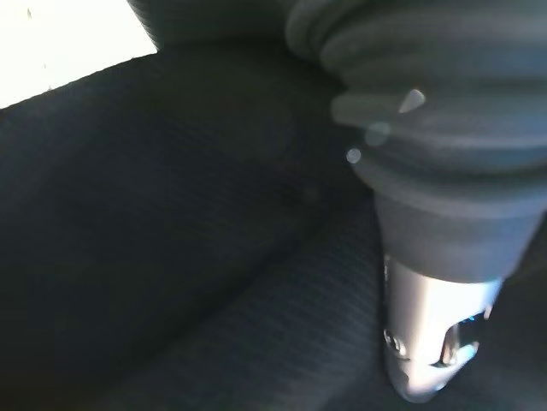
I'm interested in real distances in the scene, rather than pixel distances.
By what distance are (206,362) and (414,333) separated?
46mm

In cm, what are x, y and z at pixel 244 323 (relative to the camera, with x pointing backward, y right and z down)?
(-5.3, -0.7, 2.0)

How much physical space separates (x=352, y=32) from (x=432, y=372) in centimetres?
7.6

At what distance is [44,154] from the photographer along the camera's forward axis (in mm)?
72

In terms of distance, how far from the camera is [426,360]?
64 mm

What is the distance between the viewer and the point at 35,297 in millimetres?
63

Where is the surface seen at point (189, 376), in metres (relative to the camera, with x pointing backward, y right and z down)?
(-0.049, -0.016, 0.028)

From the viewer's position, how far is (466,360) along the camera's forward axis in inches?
2.61

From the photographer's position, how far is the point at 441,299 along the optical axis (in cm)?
5.7

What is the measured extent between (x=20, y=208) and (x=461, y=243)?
0.340 feet

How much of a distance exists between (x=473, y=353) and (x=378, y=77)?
66 millimetres

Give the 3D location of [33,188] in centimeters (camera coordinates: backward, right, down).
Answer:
(-7.0, -6.4, -0.8)

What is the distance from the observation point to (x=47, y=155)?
7.2 cm

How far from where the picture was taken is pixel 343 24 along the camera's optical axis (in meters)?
0.05

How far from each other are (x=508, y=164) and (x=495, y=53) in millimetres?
18

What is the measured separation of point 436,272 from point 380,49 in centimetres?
4.4

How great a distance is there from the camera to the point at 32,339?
2.35 inches

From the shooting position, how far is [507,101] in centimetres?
4.0
